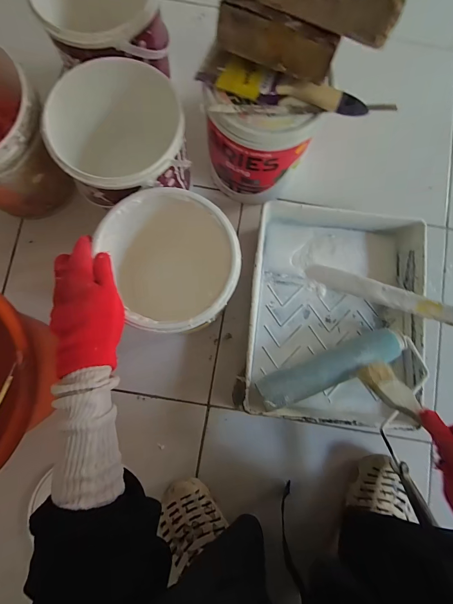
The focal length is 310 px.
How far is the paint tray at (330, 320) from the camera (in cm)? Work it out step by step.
Edges: (334, 208), (336, 425)
Physical span: about 37.4 cm
Apparent span = sqrt((336 - 334)^2 + (425 - 208)^2) = 217 px
Distance from the camera = focal length * physical span / apparent span = 310 * 37.4 / 217 = 53.4 cm
